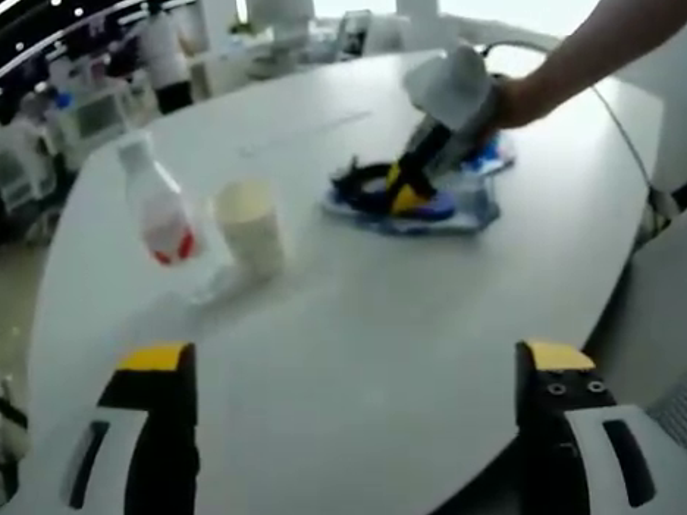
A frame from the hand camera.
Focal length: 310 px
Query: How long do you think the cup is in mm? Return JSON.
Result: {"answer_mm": 102}
